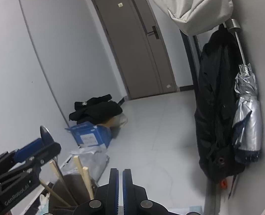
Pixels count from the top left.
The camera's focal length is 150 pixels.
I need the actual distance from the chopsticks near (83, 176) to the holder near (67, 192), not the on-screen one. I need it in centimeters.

6.0 cm

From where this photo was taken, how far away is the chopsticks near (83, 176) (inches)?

7.0 in

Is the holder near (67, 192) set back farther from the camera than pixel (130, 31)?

no

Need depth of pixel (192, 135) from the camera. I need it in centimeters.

121.7 cm

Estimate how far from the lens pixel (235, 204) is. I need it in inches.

17.4 in

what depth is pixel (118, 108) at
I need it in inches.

64.9 in

